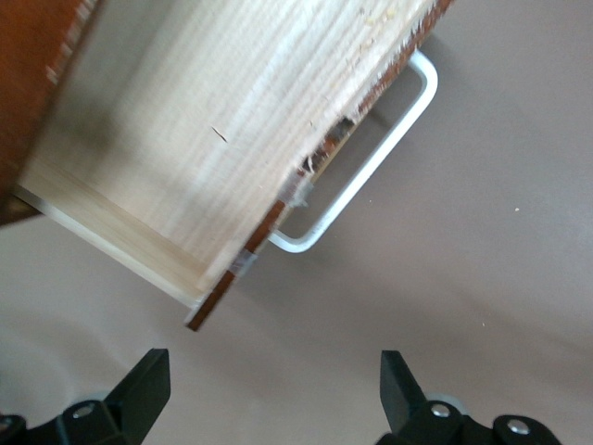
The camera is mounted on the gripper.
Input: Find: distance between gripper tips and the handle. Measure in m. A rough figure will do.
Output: approximately 0.21 m
